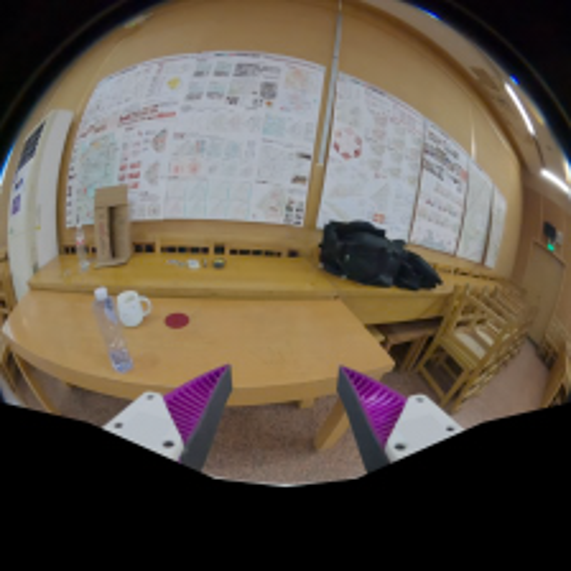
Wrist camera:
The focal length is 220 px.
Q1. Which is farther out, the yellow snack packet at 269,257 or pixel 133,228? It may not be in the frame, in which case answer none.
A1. none

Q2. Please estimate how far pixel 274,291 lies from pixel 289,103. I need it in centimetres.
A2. 109.8

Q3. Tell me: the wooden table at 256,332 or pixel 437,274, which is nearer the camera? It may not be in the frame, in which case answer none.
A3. wooden table at 256,332

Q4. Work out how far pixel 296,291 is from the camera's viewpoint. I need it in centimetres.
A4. 96.4

